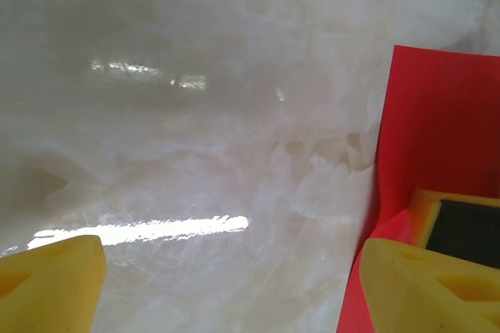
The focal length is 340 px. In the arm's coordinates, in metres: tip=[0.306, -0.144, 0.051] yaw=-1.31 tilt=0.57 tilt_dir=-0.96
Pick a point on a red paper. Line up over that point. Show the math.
Red paper: pixel (444, 138)
Going straight down, the gripper lands at: (179, 198)
Error right in the picture: about 0.166 m
Error up in the picture: about 0.000 m
Picture right, in the arm's axes = (cos(yaw), sin(yaw)) = (cos(-1.31), sin(-1.31)) = (0.258, -0.966)
Picture up, in the arm's axes = (-sin(yaw), cos(yaw)) = (0.966, 0.258)
Move = error right * picture right + error up * picture up = 0.166 * (0.258, -0.966) + 0.000 * (0.966, 0.258) = (0.043, -0.160) m
New position = tip + move = (0.306, -0.144) + (0.043, -0.160) = (0.349, -0.304) m
Distance to move = sqrt(0.043^2 + (-0.160)^2) = 0.166 m
Lined up before moving (within 0.02 m)? 0.166 >= 0.02, so no
